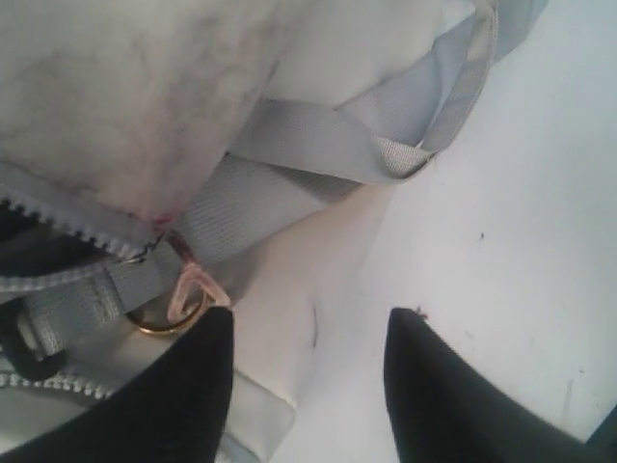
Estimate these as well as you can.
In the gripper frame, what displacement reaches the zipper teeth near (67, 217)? 0.061m to the left / 0.028m up / 0.011m forward.
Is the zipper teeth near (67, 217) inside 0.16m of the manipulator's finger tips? Yes.
